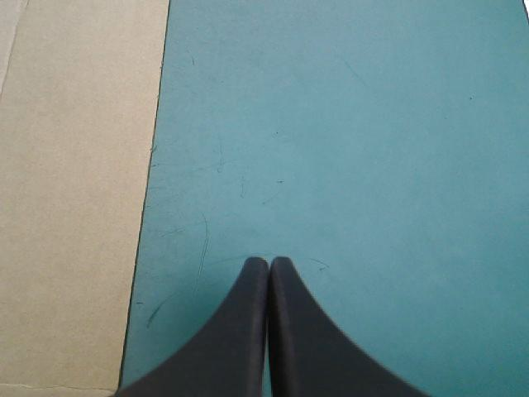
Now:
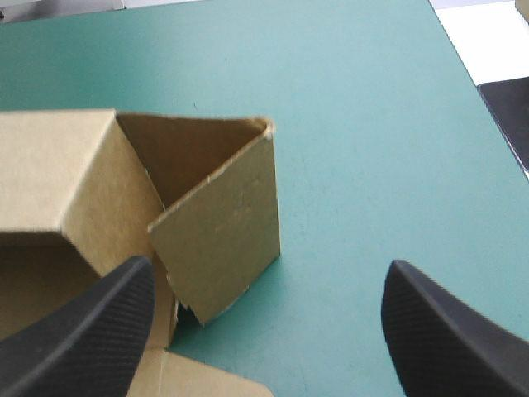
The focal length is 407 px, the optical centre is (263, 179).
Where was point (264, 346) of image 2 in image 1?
[174, 118]
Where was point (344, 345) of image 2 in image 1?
[272, 123]
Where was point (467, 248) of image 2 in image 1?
[429, 31]
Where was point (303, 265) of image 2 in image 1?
[233, 29]
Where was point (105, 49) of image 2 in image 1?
out of view
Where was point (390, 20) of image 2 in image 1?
out of view
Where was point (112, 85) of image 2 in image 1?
out of view
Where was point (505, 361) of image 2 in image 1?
on the gripper
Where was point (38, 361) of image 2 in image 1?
on the gripper
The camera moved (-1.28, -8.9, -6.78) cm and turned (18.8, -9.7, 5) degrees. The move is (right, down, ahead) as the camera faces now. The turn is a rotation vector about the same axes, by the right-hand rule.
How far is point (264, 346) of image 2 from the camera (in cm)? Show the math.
Same point in image 1: (174, 118)
Lens distortion: small
Corrected for the turn = (174, 118) rotated by (-18.8, 9.7, -5) degrees = (245, 258)
Shift in y = 258 - 346 = -88 px
Pixels from centre = 258 - 179 = 79 px
Depth = (focal length * move down - pixels from centre * move ahead) / shift = (407 * (-8.9) - 79 * (-6.78)) / (-88) = (-3622.3 - (-535.62)) / (-88) = -3086.68 / (-88) = 35.1 cm
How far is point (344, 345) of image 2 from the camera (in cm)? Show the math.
Same point in image 1: (272, 123)
Lens distortion: small
Corrected for the turn = (272, 123) rotated by (-18.8, 9.7, -5) degrees = (344, 255)
Shift in y = 255 - 345 = -90 px
Pixels from centre = 255 - 179 = 76 px
Depth = (focal length * move down - pixels from centre * move ahead) / shift = (407 * (-8.9) - 76 * (-6.78)) / (-90) = (-3622.3 - (-515.28)) / (-90) = -3107.02 / (-90) = 34.5 cm
